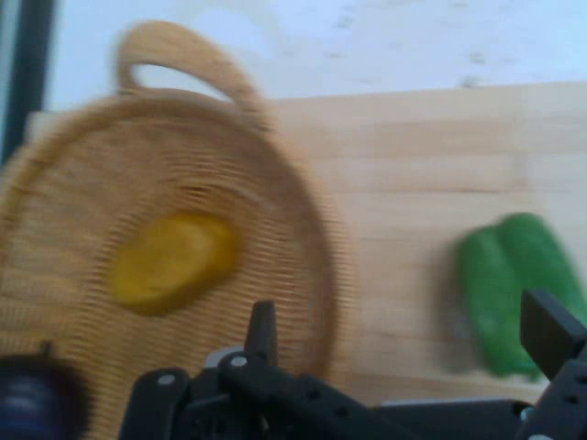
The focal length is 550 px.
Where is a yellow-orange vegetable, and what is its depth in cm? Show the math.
Pixel: (173, 260)
Edges: (116, 302), (229, 221)
Size in the image = √((229 − 116)² + (302 − 221)²) = 139 px
Real size ≈ 8.8 cm
Distance = focal length × real size ÷ size in the image = 550 × 8.8 ÷ 139 = 34.8 cm
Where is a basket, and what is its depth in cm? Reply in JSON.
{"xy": [83, 182], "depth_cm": 40.6}
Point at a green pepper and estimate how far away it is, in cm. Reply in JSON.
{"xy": [514, 294], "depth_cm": 28.6}
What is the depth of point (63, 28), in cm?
48.9
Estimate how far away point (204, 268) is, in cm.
34.9
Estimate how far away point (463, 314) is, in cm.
34.9
